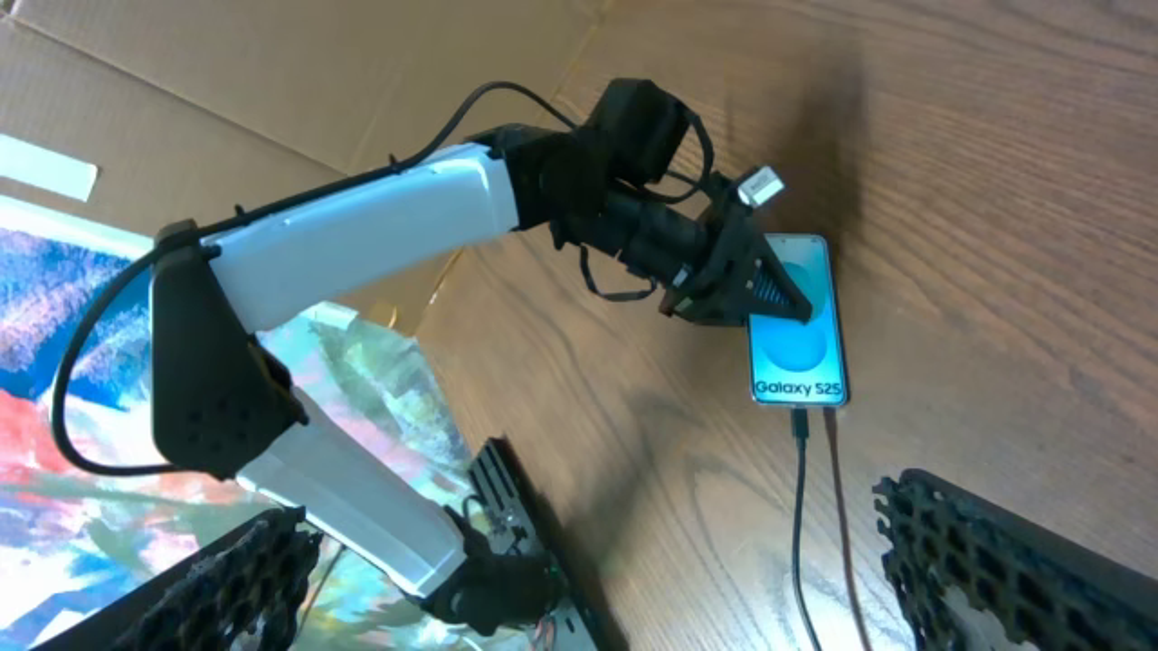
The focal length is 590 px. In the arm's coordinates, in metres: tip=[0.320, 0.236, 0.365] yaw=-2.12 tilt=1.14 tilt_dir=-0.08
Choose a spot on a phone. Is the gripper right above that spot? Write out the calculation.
Phone: at (793, 349)
Spot straight below the gripper: (1042, 622)
Error right in the picture: about -0.093 m
Error up in the picture: about 0.190 m
Picture right, in the arm's axes = (cos(yaw), sin(yaw)) = (cos(-2.12), sin(-2.12)) = (-0.522, -0.853)
Picture up, in the arm's axes = (-sin(yaw), cos(yaw)) = (0.853, -0.522)
Move = error right * picture right + error up * picture up = -0.093 * (-0.522, -0.853) + 0.190 * (0.853, -0.522) = (0.211, -0.020) m
Goal = tip + move = (0.320, 0.236) + (0.211, -0.020) = (0.531, 0.216) m
Length of the move = sqrt(0.211^2 + (-0.020)^2) = 0.212 m
Lined up (within 0.02 m)? 0.212 >= 0.02, so no
